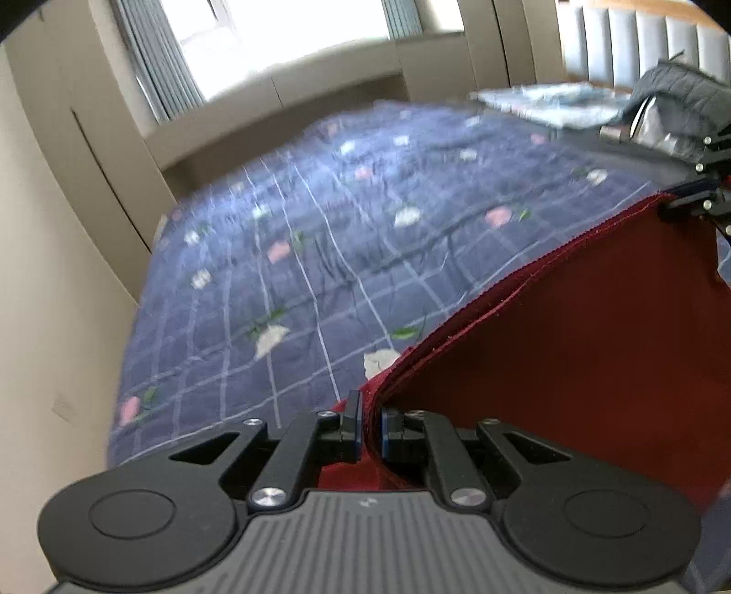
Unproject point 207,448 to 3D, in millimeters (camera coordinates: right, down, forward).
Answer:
(-45, 36, 80)

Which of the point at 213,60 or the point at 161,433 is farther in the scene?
the point at 213,60

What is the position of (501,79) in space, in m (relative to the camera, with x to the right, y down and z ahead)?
(0.821, -1.476, 1.612)

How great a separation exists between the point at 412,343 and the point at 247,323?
0.746ft

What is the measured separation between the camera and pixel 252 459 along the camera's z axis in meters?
0.079

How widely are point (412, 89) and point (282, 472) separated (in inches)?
76.79

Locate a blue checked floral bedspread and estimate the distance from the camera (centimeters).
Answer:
[292,255], 51.8 centimeters

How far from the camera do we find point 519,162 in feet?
1.746

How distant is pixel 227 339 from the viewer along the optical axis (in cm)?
41.8

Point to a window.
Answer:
[283,36]

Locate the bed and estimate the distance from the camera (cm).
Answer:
(320, 229), 55.8 cm

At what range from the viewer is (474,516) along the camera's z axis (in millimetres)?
54

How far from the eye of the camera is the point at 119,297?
4.698 feet

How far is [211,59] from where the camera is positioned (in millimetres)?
1483

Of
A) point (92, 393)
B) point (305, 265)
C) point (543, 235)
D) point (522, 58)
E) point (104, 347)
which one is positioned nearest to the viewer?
point (543, 235)

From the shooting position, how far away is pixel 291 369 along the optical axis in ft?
1.150

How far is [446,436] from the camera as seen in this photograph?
8.7 cm

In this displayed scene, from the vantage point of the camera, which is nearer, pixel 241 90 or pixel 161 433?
pixel 161 433

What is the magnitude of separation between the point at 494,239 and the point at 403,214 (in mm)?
168

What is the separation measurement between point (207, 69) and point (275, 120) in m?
0.727
